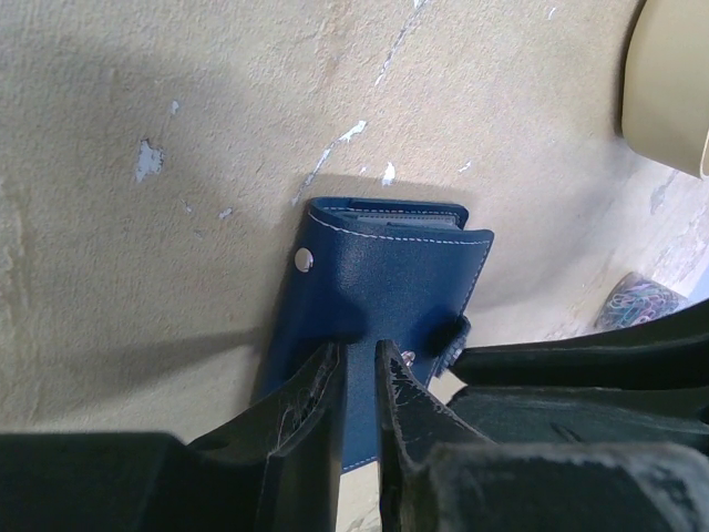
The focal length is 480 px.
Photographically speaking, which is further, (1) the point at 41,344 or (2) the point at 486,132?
(2) the point at 486,132

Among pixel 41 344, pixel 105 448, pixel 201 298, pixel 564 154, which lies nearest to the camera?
pixel 105 448

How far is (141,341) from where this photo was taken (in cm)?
12.4

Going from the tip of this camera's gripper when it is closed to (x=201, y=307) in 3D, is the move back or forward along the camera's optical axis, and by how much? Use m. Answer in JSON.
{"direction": "back", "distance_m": 0.019}

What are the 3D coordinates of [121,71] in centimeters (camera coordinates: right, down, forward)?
(-4.3, -3.6, 9.2)

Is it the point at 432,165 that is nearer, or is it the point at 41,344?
the point at 41,344

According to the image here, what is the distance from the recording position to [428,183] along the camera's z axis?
0.16m

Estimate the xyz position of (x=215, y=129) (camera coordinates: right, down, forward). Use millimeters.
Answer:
(-31, -30, 108)

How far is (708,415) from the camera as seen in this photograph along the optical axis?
0.444 feet

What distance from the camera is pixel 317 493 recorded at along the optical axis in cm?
8.6

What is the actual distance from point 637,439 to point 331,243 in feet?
0.37

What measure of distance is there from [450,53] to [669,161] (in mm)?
139

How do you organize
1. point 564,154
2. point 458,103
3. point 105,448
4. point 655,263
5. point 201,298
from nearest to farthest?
point 105,448
point 201,298
point 458,103
point 564,154
point 655,263

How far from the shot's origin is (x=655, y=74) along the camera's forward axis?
0.19 meters

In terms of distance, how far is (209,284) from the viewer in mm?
127

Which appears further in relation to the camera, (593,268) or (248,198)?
(593,268)

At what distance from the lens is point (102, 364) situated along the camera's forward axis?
0.393ft

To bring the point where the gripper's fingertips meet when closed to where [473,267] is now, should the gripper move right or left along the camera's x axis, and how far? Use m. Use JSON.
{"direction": "right", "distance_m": 0.041}

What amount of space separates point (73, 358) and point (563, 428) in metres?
0.14

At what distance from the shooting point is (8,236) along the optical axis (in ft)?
0.31

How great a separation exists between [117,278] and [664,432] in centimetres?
15.9

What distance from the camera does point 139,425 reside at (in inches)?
5.37

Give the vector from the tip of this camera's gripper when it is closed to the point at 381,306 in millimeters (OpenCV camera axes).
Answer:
(7, -14, 3)

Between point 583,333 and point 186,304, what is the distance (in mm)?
336

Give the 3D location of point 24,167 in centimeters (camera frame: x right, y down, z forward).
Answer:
(-6.0, -1.8, 9.0)

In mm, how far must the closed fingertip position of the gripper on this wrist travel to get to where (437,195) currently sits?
62

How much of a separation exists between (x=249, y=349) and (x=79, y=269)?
0.06 metres
